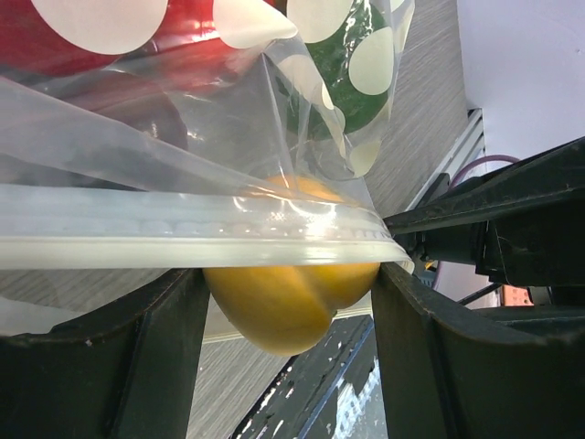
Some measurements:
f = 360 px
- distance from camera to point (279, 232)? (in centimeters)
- 9.8 cm
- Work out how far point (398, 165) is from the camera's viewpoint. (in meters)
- 0.388 m
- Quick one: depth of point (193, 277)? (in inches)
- 4.8 in
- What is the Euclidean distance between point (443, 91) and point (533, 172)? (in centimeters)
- 39.3 cm
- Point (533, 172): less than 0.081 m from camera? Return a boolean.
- false
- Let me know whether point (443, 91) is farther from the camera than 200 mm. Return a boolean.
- true
